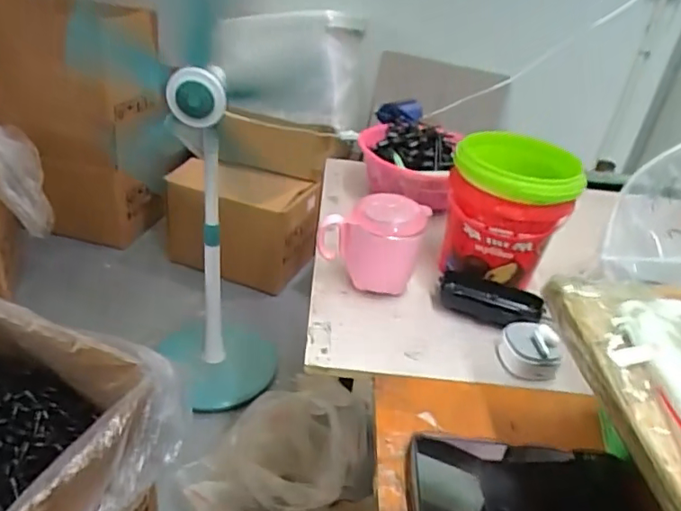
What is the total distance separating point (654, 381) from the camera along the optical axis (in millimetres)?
312

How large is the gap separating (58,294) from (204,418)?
0.67 metres

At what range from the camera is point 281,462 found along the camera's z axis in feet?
3.82

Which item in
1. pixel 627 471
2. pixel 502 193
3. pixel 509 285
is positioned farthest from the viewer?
pixel 509 285

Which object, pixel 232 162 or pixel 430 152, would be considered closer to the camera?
pixel 430 152

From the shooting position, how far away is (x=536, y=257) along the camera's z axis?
59.2cm

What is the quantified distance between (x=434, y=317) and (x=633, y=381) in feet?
0.85

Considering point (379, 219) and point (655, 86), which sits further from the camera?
point (655, 86)

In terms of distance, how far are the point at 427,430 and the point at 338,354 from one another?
0.12 metres

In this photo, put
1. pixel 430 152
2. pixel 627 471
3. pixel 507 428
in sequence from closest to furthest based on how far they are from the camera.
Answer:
pixel 627 471
pixel 507 428
pixel 430 152

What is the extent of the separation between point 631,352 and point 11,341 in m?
0.96

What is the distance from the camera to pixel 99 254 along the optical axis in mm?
1739

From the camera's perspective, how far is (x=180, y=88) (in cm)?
98.1

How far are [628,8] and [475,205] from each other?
3.910 ft

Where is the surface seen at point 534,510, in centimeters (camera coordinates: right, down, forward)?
(13.7, 17.9, 38.2)

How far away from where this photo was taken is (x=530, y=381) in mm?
514

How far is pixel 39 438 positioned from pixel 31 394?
0.09 metres

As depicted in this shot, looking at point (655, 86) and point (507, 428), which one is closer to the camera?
point (507, 428)

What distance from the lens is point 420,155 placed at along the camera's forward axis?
0.76 meters

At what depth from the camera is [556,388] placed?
1.697 ft

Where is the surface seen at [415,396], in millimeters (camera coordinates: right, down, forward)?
(66, 125, 482)

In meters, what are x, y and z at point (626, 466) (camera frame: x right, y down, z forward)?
(0.221, 0.163, 0.418)

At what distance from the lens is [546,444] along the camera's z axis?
1.453ft
